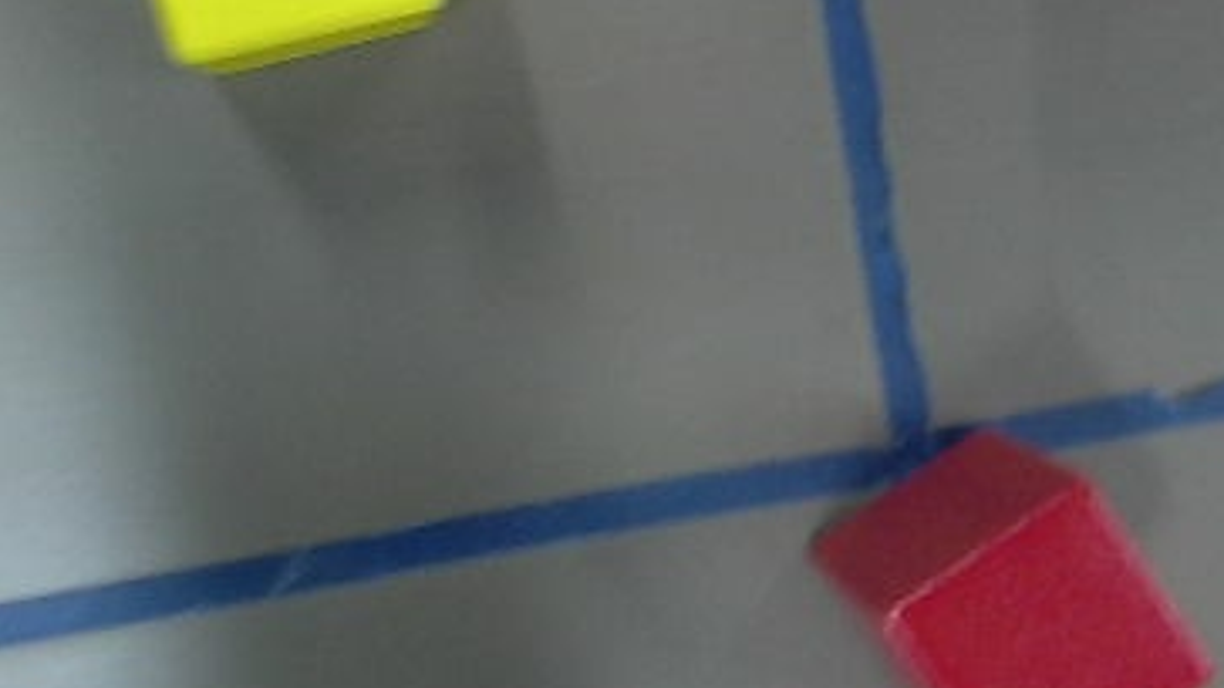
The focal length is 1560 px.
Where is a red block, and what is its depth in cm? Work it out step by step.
Position in the image: (999, 575)
Edge pixels: (911, 677), (1127, 533)
Size in the image = √((1127 - 911)² + (677 - 533)²) = 260 px
Real size ≈ 4.9 cm
Distance = focal length × real size / size in the image = 1560 × 4.9 / 260 = 29.4 cm
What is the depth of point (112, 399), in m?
0.330
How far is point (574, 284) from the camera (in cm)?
33.2
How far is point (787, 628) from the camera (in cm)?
34.2
